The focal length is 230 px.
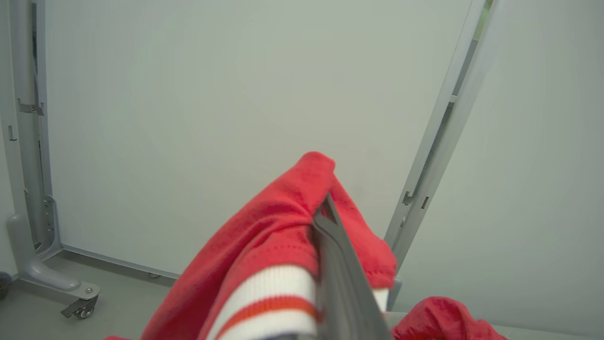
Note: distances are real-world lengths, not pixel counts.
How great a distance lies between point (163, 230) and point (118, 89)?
39.0 centimetres

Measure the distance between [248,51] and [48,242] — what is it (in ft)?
2.690

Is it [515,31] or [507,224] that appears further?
[507,224]

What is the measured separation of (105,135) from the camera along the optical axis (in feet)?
1.926

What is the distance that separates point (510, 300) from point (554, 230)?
9.80 inches

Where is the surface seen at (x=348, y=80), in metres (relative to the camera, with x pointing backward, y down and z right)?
(-0.537, -0.210, 0.109)

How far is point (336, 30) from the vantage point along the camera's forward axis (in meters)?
0.507

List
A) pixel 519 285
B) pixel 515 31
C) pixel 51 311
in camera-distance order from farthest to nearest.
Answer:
pixel 519 285 → pixel 51 311 → pixel 515 31

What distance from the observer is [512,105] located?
53.8 centimetres

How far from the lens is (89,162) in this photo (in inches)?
23.95

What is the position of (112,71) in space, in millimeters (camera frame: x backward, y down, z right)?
(-540, -241, -459)

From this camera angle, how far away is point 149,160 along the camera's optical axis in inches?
23.72

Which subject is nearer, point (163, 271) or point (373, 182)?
point (373, 182)

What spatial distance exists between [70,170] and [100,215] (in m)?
0.147

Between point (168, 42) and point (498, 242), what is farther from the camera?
point (498, 242)

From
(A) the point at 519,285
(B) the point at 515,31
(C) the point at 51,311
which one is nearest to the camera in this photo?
(B) the point at 515,31

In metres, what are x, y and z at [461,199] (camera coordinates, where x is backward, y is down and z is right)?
(-0.605, 0.076, 0.425)

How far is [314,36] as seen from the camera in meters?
0.511

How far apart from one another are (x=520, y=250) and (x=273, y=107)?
79.5cm

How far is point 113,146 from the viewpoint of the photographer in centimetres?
59.4

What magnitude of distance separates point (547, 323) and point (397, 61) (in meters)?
0.966

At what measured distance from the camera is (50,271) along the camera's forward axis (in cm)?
57.0

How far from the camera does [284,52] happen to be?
52.2 cm
